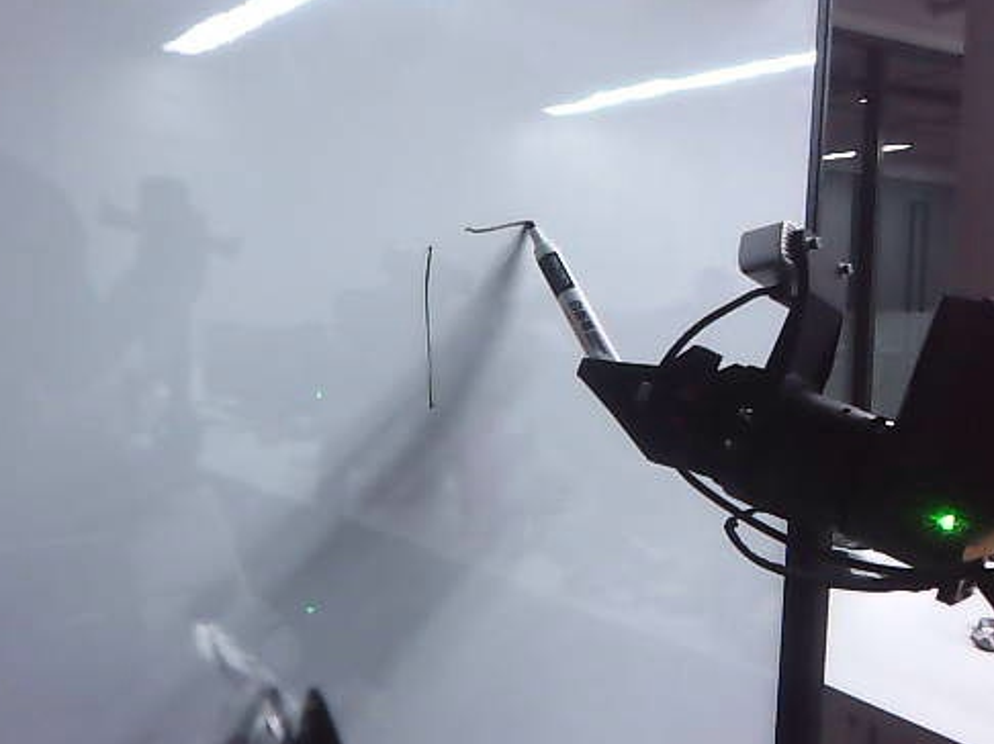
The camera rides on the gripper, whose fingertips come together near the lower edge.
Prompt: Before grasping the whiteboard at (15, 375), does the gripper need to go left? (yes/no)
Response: yes

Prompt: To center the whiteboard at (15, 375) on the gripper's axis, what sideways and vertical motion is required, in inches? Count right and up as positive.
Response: -6.4, -5.5

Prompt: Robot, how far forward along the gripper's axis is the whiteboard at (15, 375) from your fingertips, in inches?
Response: 12.2

